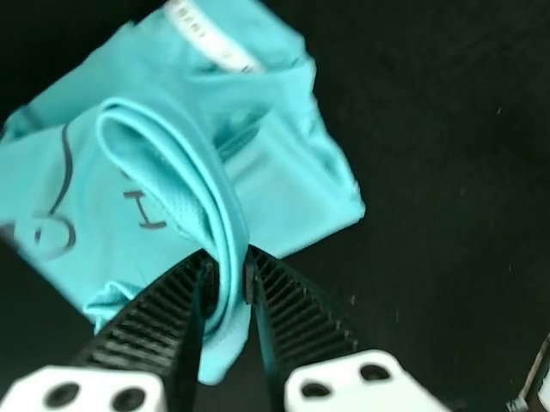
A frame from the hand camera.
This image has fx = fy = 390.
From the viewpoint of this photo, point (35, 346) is 0.278 meters away.
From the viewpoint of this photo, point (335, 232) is 0.230 meters away.
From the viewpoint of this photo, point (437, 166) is 0.217 meters away.
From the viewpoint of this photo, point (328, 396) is 0.073 meters away.
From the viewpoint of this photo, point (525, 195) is 0.213 meters away.
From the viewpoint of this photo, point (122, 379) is 0.073 meters away.
